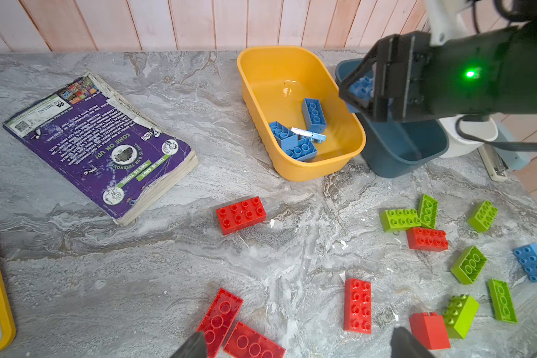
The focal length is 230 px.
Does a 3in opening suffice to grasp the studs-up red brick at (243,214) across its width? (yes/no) yes
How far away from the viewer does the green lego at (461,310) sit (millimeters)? 336mm
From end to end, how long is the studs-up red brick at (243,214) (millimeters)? 62mm
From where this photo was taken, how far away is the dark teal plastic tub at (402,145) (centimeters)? 49.4cm
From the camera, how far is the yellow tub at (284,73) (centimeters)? 46.4cm
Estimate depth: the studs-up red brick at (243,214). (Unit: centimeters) 32.5cm
